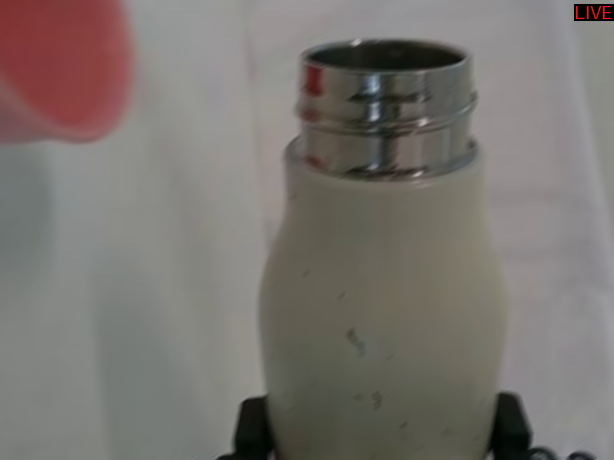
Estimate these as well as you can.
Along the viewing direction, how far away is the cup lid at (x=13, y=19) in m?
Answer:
0.17 m
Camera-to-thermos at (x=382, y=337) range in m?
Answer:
0.12 m
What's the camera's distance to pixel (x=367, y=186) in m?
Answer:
0.11 m
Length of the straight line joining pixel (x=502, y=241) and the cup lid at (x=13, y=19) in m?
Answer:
0.40 m
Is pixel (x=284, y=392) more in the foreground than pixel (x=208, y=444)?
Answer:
yes
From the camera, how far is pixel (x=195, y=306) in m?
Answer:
0.37 m
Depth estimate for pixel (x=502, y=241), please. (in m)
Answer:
0.47 m
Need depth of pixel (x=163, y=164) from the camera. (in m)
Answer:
0.36 m
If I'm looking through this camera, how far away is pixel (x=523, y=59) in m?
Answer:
0.48 m
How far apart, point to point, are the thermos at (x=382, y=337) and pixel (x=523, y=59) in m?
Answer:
0.43 m
